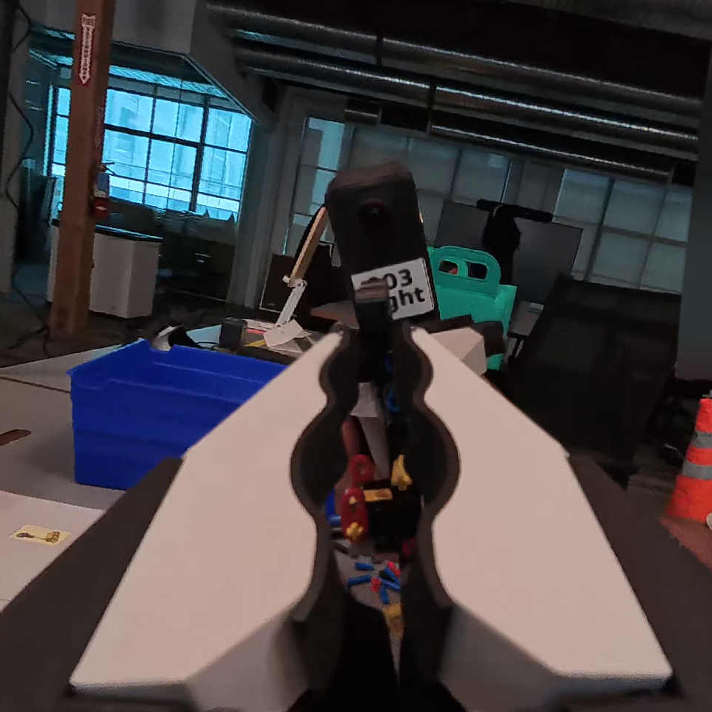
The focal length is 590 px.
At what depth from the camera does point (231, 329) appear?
137.1cm

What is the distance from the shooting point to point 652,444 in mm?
4450

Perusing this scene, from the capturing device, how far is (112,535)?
0.08 meters

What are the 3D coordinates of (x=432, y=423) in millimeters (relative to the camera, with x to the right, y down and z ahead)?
(14, 13, 103)

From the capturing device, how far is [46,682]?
6.2 centimetres

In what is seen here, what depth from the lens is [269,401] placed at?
0.11 meters

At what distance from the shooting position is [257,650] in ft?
0.21

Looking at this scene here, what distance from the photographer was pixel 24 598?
0.239 feet

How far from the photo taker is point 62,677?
6.3cm

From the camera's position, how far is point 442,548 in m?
0.08
